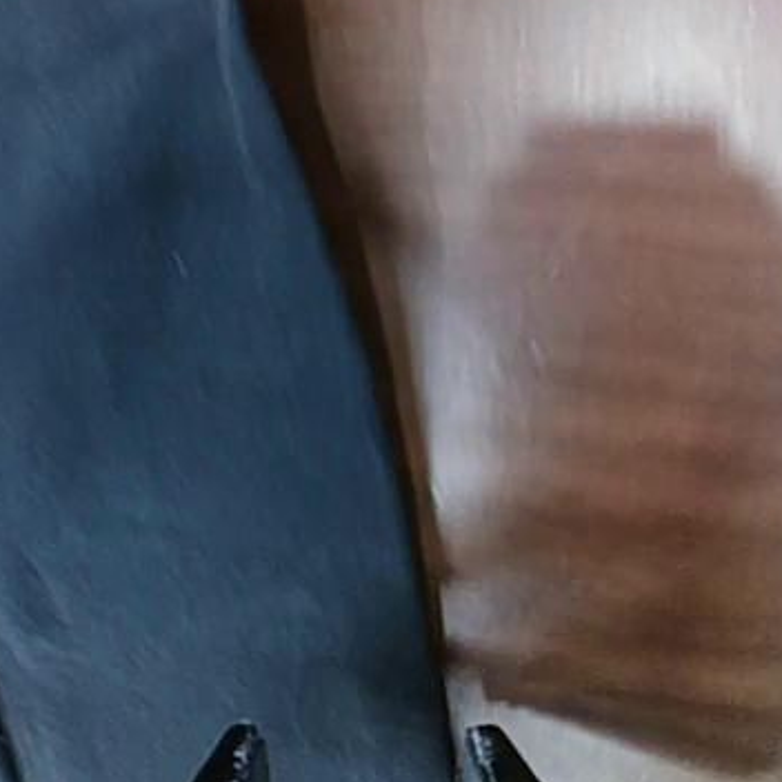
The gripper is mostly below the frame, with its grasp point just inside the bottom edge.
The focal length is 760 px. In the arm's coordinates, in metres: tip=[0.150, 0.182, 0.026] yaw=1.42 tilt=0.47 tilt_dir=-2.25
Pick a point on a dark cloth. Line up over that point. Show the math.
Dark cloth: pixel (12, 487)
Going straight down, the gripper lands at: (406, 701)
Error right in the picture ≈ -0.076 m
Error up in the picture ≈ 0.025 m
Picture right, in the arm's axes = (cos(yaw), sin(yaw)) = (cos(1.42), sin(1.42)) = (0.150, 0.989)
Picture up, in the arm's axes = (-sin(yaw), cos(yaw)) = (-0.989, 0.150)
Move = error right × picture right + error up × picture up = -0.076 × (0.150, 0.989) + 0.025 × (-0.989, 0.150) = (-0.036, -0.071) m
Target = tip + move = (0.150, 0.182) + (-0.036, -0.071) = (0.114, 0.111) m
Length of the move = √((-0.036)² + (-0.071)²) = 0.080 m
Lined up to begin with (within 0.02 m)? 0.080 ≥ 0.02, so no
